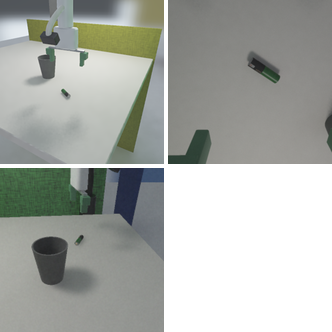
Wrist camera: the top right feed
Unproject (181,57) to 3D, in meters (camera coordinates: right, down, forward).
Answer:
(-0.099, -0.035, 0.220)

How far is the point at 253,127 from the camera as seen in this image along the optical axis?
28.8cm

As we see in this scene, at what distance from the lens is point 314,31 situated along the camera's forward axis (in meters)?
0.202

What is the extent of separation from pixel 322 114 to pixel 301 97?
5.8 centimetres

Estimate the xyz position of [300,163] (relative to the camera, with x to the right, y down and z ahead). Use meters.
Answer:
(0.115, 0.185, 0.343)

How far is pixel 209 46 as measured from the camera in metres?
0.212

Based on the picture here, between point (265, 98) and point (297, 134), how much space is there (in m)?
0.109

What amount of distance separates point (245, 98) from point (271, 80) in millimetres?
58

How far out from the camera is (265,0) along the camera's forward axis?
0.606 ft

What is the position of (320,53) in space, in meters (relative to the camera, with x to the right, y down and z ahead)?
(0.102, -0.041, 0.217)

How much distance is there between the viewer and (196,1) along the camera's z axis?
0.609 ft

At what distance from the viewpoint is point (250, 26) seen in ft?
0.654

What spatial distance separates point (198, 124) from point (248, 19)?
0.204 meters

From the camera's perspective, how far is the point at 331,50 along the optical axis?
0.215 m

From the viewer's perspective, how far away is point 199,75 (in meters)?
0.234

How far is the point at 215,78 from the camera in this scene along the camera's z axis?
237mm
